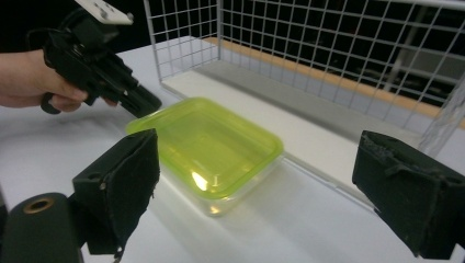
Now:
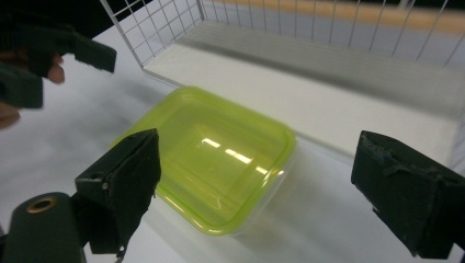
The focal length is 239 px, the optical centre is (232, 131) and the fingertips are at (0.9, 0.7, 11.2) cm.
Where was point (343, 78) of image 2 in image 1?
[326, 121]
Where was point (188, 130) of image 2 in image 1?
[194, 129]
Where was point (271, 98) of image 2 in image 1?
[266, 123]
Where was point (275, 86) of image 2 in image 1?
[271, 115]
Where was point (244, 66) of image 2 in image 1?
[247, 97]
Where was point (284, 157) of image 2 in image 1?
[272, 157]
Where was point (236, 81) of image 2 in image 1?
[239, 106]
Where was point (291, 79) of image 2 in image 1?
[284, 113]
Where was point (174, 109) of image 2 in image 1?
[187, 110]
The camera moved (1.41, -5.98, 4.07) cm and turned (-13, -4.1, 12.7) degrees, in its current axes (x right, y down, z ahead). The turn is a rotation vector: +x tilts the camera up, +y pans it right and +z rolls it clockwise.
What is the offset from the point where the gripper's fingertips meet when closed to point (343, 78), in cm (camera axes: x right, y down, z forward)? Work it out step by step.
Match in image 1: (326, 121)
Lens distortion: small
Without the rotation = (326, 121) rotated by (13, 4.1, -12.7) degrees = (340, 40)
Parallax in y = 40 - 78 = -38 px
Pixels from centre = 40 - 131 = -91 px
Depth = (focal length · move down - pixels from centre · move ahead) / parallax = (239 · (-5.98) - (-91) · 4.07) / (-38) = (-1429.22 - (-370.37)) / (-38) = -1058.85 / (-38) = 27.9 cm
Right of the camera = (x - centre x) · depth / focal length = (343 - 232) · 27.9 / 239 = 13.0 cm
Down from the camera = (y - centre y) · depth / focal length = (78 - 131) · 27.9 / 239 = -6.2 cm
From the fingertips = (right, down, depth) - fingertips = (13.0, -6.2, 27.9) - (0.9, 0.7, 11.2) = (12.1, -6.9, 16.7) cm
If I closed now, would that point be between the fingertips? no
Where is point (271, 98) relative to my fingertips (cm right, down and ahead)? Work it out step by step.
Match in image 1: (266, 123)
Lens distortion: small
Without the rotation = (266, 123) rotated by (13, 4.1, -12.7) degrees = (276, 58)
Parallax in y = 58 - 98 = -40 px
Pixels from centre = 58 - 131 = -73 px
Depth = (focal length · move down - pixels from centre · move ahead) / parallax = (239 · (-5.98) - (-73) · 4.07) / (-40) = (-1429.22 - (-297.11)) / (-40) = -1132.11 / (-40) = 28.3 cm
Right of the camera = (x - centre x) · depth / focal length = (271 - 232) · 28.3 / 239 = 4.6 cm
Down from the camera = (y - centre y) · depth / focal length = (98 - 131) · 28.3 / 239 = -3.9 cm
From the fingertips = (right, down, depth) - fingertips = (4.6, -3.9, 28.3) - (0.9, 0.7, 11.2) = (3.7, -4.6, 17.1) cm
If I closed now, would that point be between the fingertips? no
